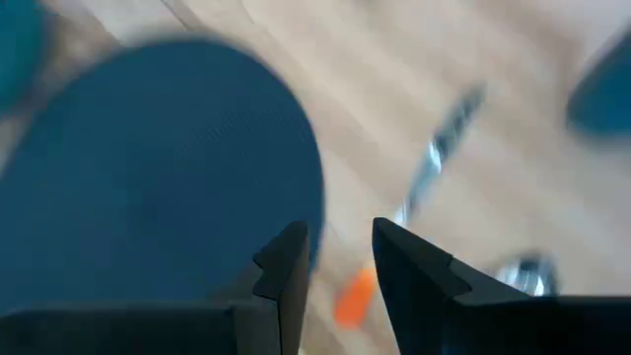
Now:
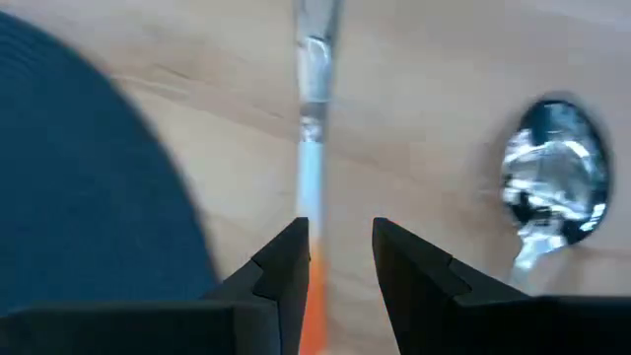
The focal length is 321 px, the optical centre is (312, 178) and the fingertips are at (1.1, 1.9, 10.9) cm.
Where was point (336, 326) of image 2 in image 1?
[368, 318]
